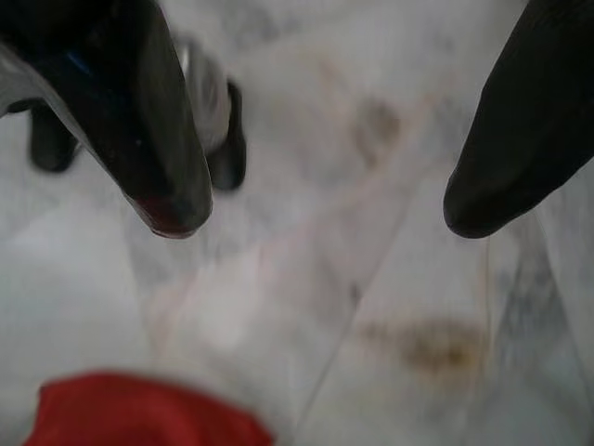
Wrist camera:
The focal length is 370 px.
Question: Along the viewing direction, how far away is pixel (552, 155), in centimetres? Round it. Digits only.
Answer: 6

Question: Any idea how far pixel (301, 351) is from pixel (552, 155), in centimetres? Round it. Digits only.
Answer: 61

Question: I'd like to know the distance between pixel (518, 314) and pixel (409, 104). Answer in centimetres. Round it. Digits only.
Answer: 42

